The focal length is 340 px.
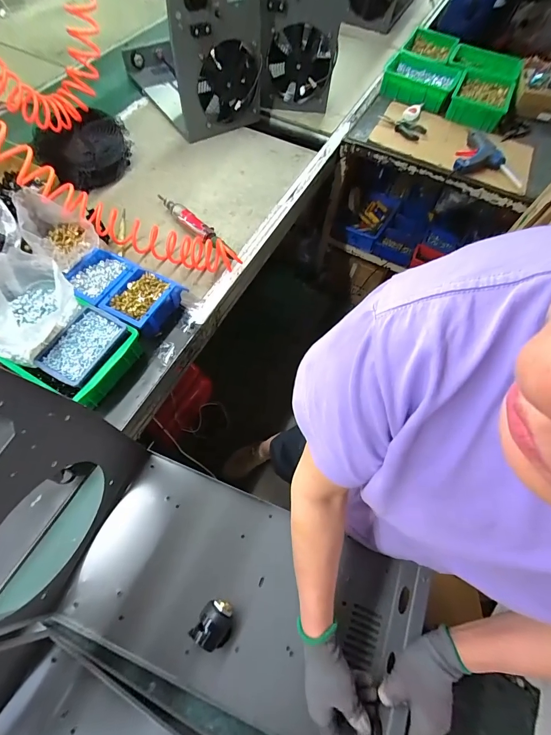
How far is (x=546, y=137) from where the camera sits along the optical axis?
1074mm

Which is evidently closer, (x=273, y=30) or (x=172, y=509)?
(x=172, y=509)

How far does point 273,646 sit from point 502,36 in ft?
9.673

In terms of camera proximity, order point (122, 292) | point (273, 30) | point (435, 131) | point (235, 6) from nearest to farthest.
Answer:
point (122, 292), point (235, 6), point (273, 30), point (435, 131)

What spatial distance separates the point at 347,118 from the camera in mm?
1112

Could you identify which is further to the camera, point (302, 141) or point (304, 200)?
point (302, 141)

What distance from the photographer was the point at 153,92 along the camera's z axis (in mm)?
1178

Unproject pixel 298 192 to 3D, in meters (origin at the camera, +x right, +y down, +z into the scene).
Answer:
(0.066, -0.498, 0.970)

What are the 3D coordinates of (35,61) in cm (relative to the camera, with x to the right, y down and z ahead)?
(-89.1, -113.5, 126.1)

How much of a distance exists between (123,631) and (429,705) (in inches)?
16.42

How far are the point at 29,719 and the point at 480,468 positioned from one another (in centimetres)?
71.0

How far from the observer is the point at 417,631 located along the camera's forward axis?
1.506 feet

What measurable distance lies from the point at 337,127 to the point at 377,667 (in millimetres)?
1337

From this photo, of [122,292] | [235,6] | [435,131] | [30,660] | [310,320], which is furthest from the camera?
[310,320]

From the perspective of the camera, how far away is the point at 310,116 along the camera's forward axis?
111.6cm

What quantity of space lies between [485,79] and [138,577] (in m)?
1.663

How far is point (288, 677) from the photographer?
478mm

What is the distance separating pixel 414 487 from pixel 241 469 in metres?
1.171

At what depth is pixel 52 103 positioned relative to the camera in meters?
0.820

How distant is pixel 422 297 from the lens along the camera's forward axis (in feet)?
0.673

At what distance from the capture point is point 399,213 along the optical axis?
1.380 meters

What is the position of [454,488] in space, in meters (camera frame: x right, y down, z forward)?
(0.128, 0.087, 0.244)

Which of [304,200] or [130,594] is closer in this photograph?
[130,594]
